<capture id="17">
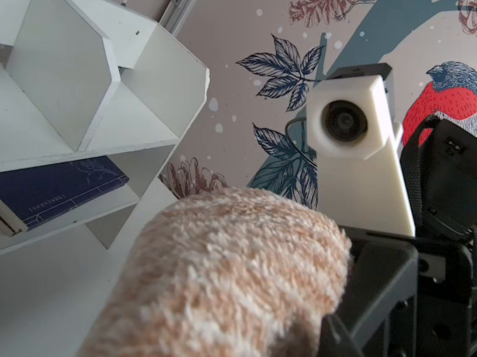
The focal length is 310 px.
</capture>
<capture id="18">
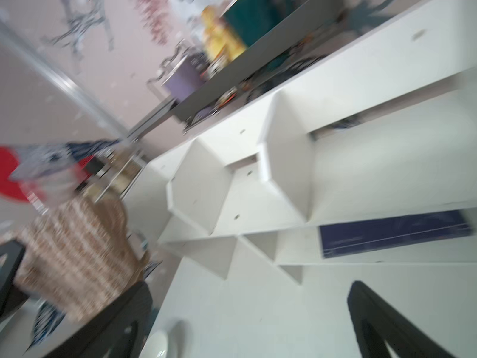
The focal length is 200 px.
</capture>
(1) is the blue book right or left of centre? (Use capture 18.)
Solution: Right.
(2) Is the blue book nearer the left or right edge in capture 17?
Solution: Left.
